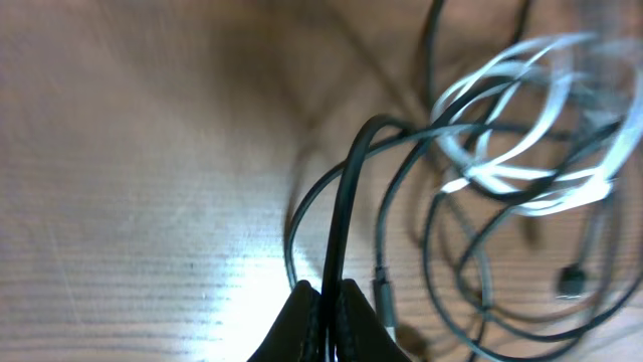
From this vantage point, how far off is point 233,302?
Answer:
18.7 cm
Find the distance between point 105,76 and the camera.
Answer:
15.4 cm
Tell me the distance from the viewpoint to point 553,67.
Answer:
19.9 cm
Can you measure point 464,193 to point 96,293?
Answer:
21.7 cm
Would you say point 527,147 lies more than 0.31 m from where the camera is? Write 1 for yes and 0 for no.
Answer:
0
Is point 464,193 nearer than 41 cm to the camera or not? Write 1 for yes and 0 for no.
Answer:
1
